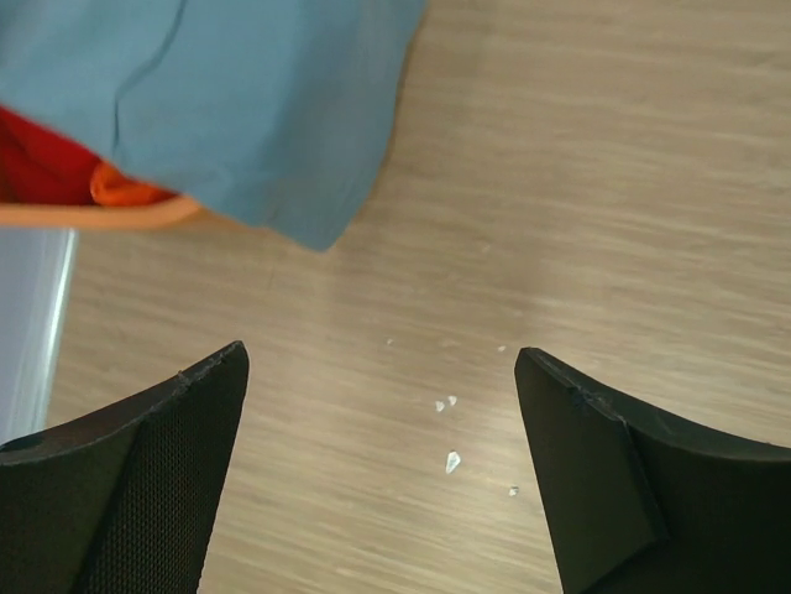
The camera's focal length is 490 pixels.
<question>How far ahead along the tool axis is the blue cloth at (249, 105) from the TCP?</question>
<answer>4.3in ahead.</answer>
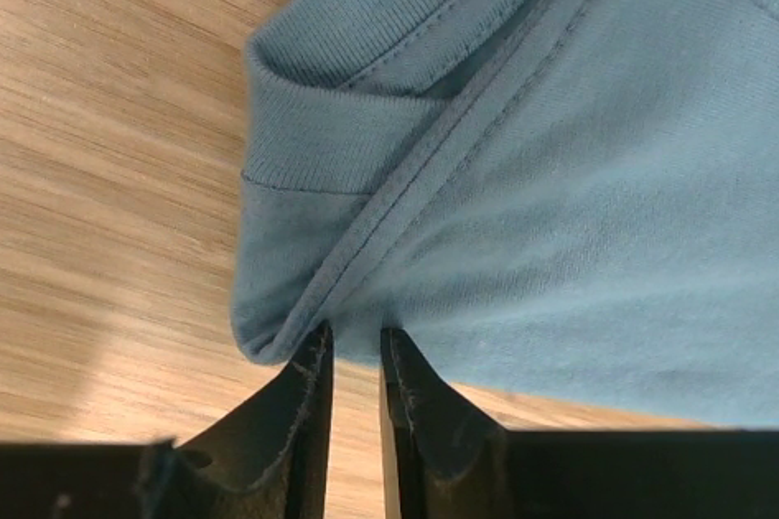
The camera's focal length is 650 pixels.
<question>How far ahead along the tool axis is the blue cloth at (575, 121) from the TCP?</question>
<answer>0.9in ahead.</answer>
